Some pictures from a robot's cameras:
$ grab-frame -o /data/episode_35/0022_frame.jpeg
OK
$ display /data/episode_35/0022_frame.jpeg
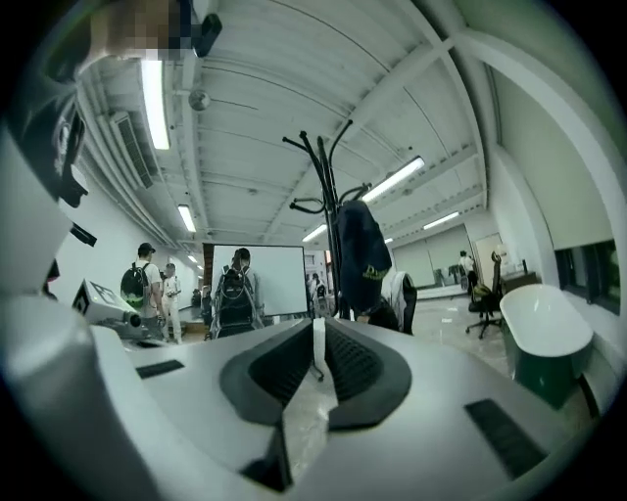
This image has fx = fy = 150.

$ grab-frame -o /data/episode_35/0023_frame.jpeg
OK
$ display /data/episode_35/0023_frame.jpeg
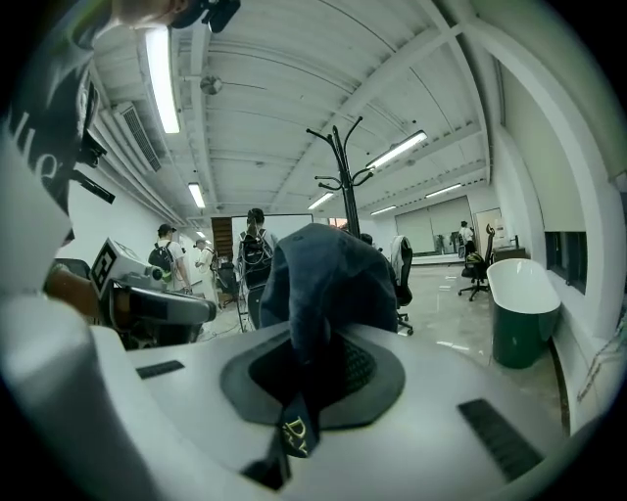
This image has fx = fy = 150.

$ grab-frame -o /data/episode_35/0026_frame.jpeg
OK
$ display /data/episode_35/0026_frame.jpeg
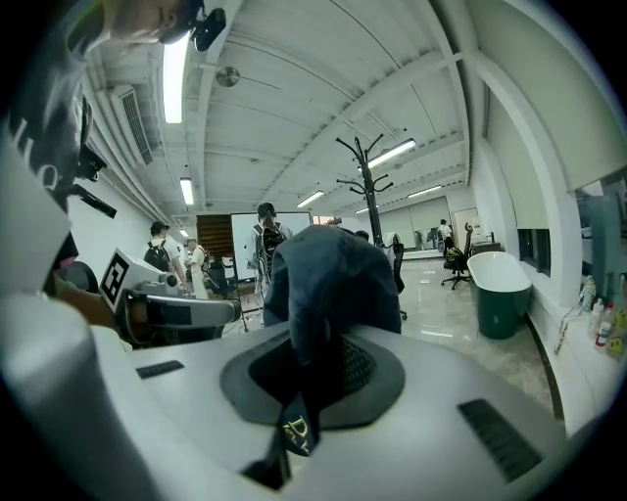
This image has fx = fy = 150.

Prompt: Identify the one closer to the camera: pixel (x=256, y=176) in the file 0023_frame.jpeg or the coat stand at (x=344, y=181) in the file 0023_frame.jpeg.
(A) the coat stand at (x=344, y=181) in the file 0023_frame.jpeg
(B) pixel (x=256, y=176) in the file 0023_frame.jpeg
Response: A

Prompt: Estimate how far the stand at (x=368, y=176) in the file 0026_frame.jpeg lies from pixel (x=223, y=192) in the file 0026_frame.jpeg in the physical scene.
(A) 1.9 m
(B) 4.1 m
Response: B

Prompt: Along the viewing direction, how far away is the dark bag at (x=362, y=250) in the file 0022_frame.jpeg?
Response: 0.3 m

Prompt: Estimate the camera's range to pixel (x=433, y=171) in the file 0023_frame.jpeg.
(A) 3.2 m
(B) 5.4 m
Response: A

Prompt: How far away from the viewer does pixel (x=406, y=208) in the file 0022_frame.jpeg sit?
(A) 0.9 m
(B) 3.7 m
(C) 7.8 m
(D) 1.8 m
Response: B

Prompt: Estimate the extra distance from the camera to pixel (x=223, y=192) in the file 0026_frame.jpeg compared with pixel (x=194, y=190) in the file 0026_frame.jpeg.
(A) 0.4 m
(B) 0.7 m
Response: B

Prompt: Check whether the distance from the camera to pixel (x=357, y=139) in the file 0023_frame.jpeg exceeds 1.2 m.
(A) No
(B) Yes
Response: B

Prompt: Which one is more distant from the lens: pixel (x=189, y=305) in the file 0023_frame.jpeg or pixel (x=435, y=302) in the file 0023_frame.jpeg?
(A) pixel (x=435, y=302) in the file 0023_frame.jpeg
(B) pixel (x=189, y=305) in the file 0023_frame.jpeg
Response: A

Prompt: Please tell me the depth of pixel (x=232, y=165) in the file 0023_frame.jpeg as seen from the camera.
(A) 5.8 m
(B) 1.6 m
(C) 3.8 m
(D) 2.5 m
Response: D

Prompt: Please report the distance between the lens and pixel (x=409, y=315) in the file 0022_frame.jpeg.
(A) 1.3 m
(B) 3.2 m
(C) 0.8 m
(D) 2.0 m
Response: A

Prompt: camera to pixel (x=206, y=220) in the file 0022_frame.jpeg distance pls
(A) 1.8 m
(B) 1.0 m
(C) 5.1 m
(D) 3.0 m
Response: D

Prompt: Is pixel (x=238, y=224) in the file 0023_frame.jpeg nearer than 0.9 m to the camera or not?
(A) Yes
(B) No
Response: B

